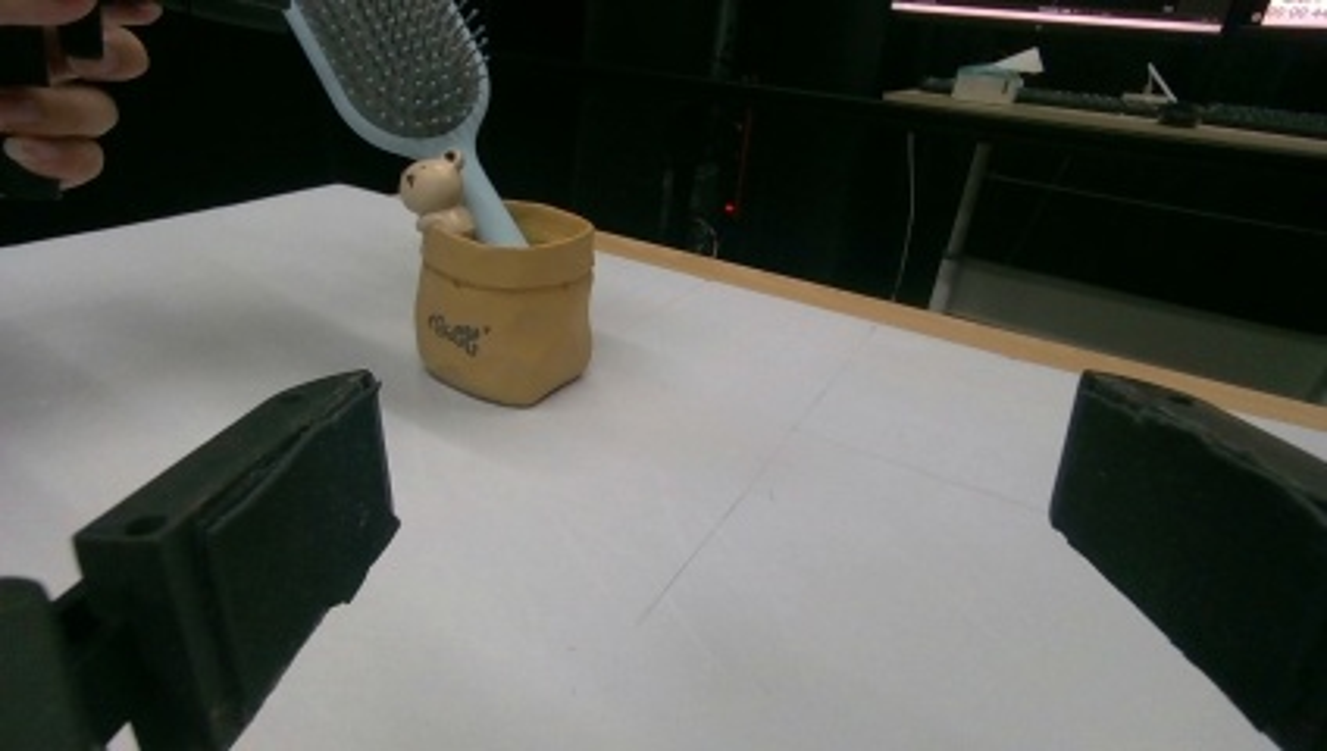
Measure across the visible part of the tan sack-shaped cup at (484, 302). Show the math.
True span ≈ 7.7 cm
Endpoints: (417, 300), (586, 306)
Span in pixels = √((586 − 417)² + (306 − 300)²) = 169 px
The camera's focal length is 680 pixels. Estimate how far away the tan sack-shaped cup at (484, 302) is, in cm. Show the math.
Distance = focal length × true span ÷ span in pixels = 680 × 7.7 ÷ 169 = 31.0 cm
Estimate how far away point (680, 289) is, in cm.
46.3
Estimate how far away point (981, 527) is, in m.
0.26
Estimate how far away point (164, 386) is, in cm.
31.0
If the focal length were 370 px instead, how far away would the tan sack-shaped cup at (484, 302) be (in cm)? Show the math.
Distance = focal length × true span ÷ span in pixels = 370 × 7.7 ÷ 169 = 16.9 cm
